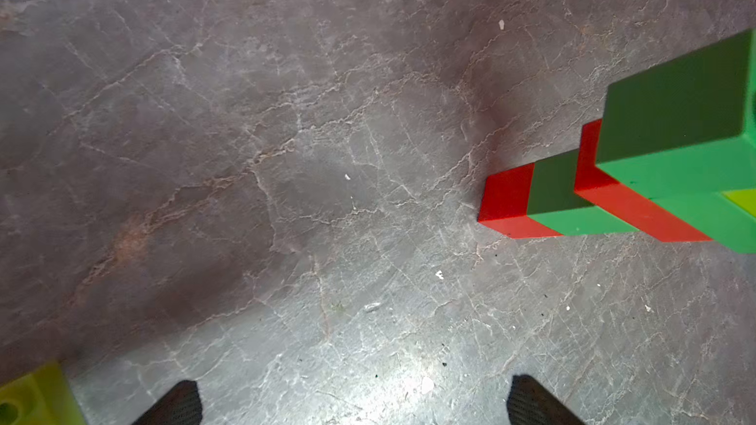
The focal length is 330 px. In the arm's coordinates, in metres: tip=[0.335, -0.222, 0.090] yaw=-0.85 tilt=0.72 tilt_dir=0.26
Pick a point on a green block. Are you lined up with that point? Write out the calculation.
Green block: pixel (702, 119)
Spot straight below the gripper: (298, 338)
Offset right in the picture ≈ 0.091 m
Offset up in the picture ≈ 0.073 m
Picture right, in the arm's axes = (cos(yaw), sin(yaw)) = (cos(-0.85), sin(-0.85)) = (0.660, -0.751)
Picture up, in the arm's axes = (-sin(yaw), cos(yaw)) = (0.751, 0.660)
Move = offset right × picture right + offset up × picture up = 0.091 × (0.660, -0.751) + 0.073 × (0.751, 0.660) = (0.115, -0.020) m
New position = tip + move = (0.335, -0.222) + (0.115, -0.020) = (0.450, -0.242) m
Distance to move = √(0.115² + (-0.020)²) = 0.117 m
Lined up (within 0.02 m)? 0.117 ≥ 0.02, so no
